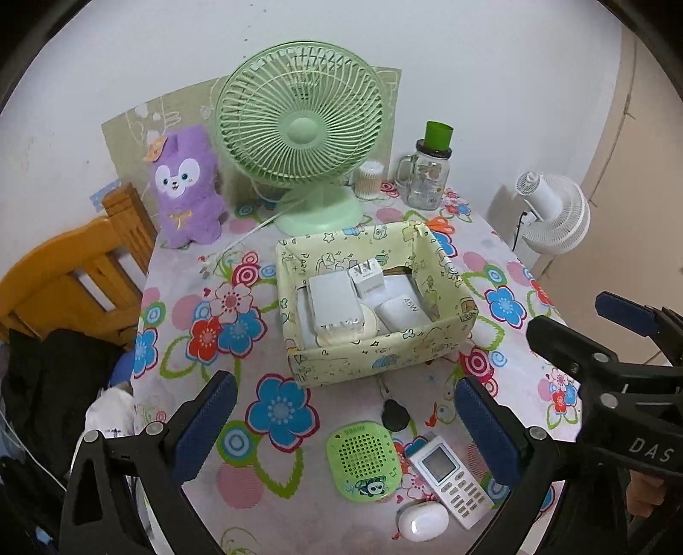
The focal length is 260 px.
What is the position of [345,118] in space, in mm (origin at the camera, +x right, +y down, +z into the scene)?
(2, -207, 253)

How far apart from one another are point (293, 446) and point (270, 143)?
0.349 metres

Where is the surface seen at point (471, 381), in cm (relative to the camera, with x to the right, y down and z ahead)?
(5.5, 3.6, 10.0)

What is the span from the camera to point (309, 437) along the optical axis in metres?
0.261

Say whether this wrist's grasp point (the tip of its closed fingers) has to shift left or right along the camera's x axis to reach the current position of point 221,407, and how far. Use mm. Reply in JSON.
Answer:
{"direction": "left", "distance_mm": 50}

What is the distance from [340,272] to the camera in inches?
13.27

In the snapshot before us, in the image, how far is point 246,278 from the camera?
15.47 inches

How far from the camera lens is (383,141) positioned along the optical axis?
508 millimetres

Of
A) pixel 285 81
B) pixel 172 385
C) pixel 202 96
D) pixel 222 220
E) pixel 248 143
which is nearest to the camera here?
pixel 285 81

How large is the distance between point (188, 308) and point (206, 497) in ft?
0.899

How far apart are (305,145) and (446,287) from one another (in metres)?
0.239

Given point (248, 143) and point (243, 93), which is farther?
point (248, 143)

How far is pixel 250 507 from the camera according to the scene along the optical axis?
0.205m

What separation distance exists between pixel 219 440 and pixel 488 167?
2.990ft

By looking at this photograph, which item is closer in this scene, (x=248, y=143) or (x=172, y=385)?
(x=248, y=143)

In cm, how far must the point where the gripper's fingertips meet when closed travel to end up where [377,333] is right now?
20.1

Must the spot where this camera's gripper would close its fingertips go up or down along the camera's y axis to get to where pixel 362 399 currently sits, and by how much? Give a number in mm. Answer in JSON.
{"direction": "down", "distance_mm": 83}

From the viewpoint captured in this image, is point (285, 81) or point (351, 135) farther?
point (351, 135)

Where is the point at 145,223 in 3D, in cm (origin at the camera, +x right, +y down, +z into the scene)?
(-41.4, -15.5, 41.6)

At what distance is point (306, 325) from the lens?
13.29 inches

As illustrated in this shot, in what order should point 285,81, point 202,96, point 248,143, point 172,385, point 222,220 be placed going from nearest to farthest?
point 285,81 → point 248,143 → point 172,385 → point 202,96 → point 222,220

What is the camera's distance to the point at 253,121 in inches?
9.39

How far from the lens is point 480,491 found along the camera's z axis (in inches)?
7.92

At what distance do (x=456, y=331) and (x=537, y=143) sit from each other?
0.867 m

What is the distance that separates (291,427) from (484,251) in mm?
447

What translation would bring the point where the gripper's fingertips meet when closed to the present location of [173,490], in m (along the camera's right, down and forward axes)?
(-0.044, 0.015, -0.088)

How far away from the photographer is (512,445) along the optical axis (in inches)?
2.36
